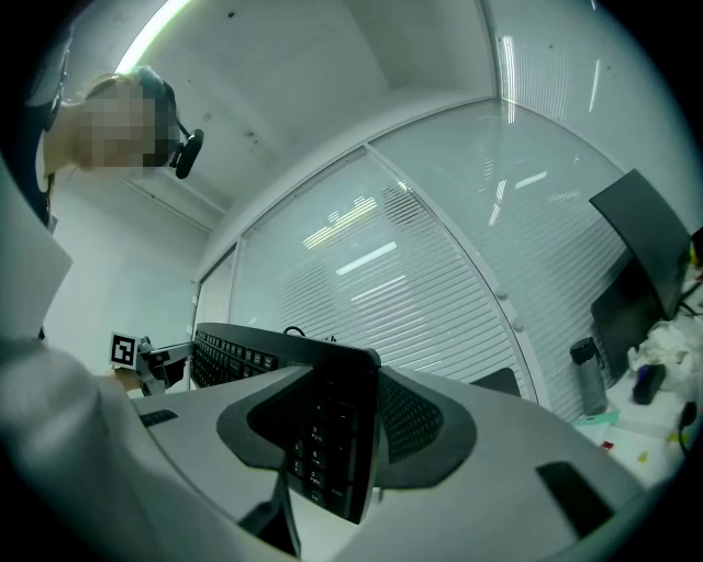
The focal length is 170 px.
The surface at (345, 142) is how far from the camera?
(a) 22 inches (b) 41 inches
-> b
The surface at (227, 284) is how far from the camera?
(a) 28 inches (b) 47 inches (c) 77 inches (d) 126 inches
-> b
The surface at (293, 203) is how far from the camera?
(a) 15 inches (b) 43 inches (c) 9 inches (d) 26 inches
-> b
